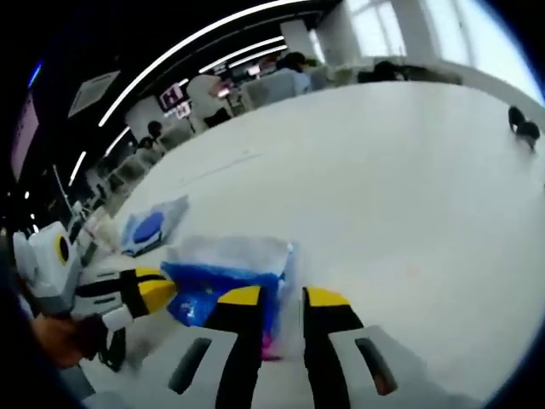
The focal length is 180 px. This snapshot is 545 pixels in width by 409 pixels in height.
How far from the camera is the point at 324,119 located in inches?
15.69

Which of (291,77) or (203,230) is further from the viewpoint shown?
(291,77)

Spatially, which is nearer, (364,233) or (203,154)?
(364,233)

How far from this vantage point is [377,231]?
0.151 m

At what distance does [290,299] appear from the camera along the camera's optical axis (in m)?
0.135

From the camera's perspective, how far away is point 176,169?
0.551 m

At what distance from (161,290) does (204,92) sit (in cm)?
280.5

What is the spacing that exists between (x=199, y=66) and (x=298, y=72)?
4.701 meters

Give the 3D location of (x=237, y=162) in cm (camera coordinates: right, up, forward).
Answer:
(-9.4, 9.7, 37.0)

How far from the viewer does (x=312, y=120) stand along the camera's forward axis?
1.369 ft

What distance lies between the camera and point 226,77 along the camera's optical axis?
8.014 ft

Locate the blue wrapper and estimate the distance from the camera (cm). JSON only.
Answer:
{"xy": [217, 285], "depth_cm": 13.6}

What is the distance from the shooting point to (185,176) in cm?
44.4

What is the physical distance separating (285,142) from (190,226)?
9.71 inches

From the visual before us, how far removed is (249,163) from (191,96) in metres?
2.745

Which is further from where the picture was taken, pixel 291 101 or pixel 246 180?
pixel 291 101

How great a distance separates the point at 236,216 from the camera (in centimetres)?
23.9

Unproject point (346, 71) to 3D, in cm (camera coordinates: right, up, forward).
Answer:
(99.3, 209.2, 204.7)
